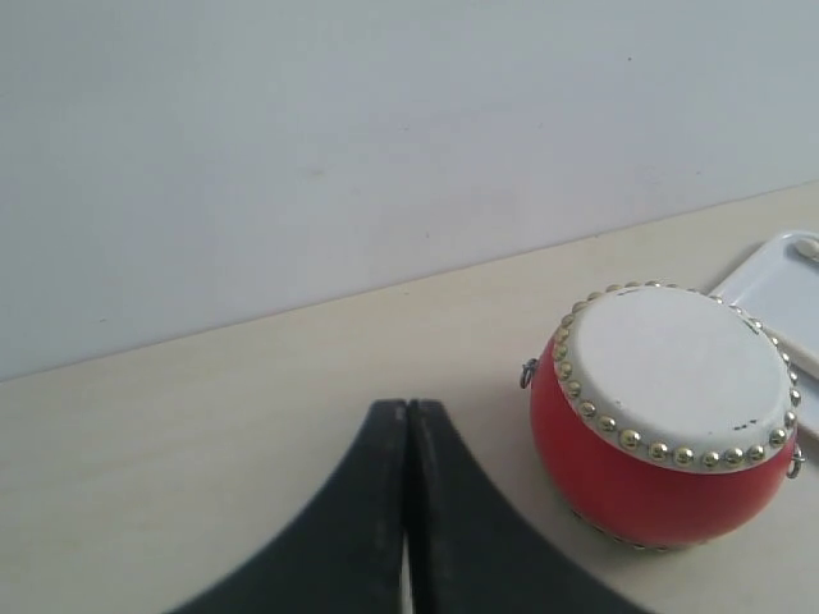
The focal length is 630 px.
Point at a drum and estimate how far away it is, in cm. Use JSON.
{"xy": [667, 397], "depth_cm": 32.0}
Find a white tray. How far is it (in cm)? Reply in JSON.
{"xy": [774, 284], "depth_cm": 52.7}
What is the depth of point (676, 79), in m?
0.501
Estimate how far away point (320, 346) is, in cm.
49.5
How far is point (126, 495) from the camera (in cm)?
40.8
